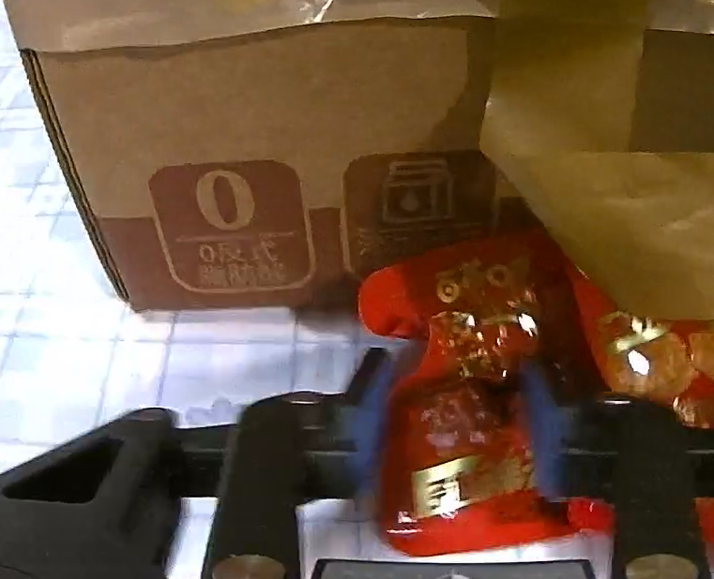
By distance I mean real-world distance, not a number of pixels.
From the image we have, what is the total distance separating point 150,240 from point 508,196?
0.272 ft

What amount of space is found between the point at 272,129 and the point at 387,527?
8.2cm

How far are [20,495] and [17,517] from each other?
0.01 m

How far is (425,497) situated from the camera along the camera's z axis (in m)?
0.14

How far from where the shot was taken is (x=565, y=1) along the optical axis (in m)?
0.10

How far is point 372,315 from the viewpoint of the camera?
0.16 meters

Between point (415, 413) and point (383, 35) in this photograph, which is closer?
point (383, 35)

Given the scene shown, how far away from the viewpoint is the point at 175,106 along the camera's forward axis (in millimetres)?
132

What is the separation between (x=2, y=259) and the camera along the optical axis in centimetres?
19.7

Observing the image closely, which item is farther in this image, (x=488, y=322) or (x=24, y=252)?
(x=24, y=252)

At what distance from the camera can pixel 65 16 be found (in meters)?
0.12

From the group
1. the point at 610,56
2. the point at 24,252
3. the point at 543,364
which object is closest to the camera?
the point at 610,56

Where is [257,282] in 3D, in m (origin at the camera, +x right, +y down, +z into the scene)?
(-0.024, -0.001, 0.170)

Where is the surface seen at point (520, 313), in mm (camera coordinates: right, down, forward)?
(34, 5, 146)

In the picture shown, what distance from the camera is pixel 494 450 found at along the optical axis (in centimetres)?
13.6

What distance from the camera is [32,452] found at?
0.15m

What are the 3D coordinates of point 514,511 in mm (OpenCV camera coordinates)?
(29, 44, 131)

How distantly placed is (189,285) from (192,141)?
4.5 centimetres

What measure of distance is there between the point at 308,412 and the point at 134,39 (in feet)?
0.24

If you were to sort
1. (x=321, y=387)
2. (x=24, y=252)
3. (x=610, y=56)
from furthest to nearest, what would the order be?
(x=24, y=252) > (x=321, y=387) > (x=610, y=56)

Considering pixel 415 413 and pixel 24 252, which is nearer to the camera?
pixel 415 413

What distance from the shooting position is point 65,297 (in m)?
0.18
